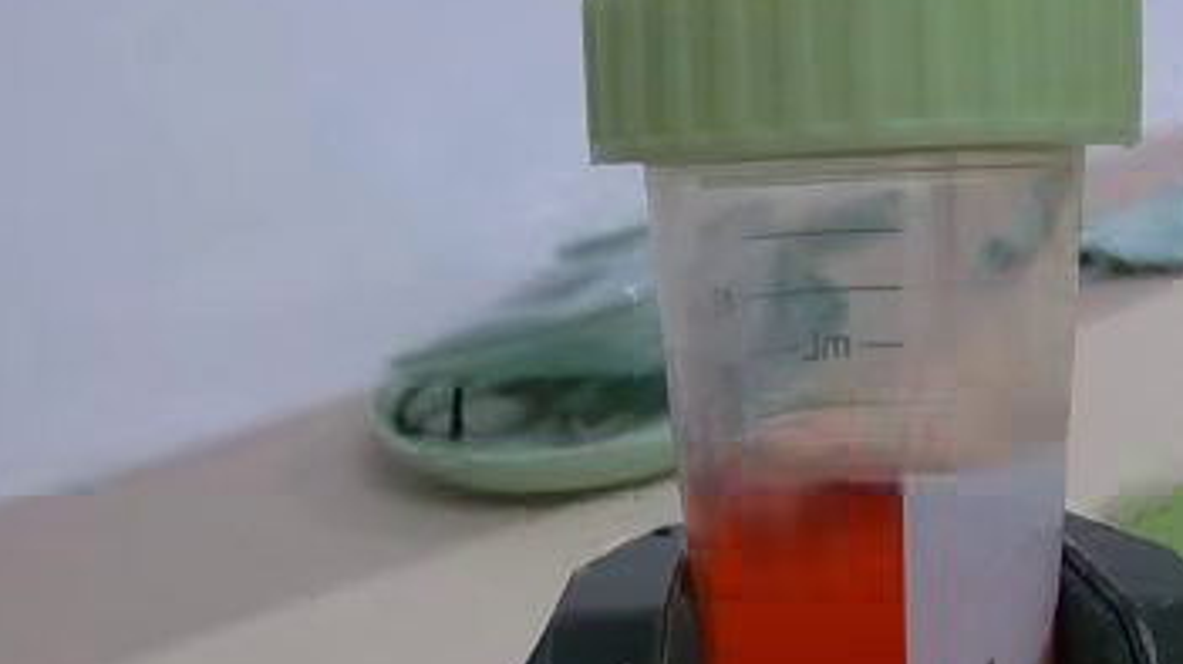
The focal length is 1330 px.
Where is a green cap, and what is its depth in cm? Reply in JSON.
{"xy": [857, 35], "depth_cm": 6.8}
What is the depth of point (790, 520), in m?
0.076
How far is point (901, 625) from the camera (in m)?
0.076
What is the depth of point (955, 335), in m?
0.073
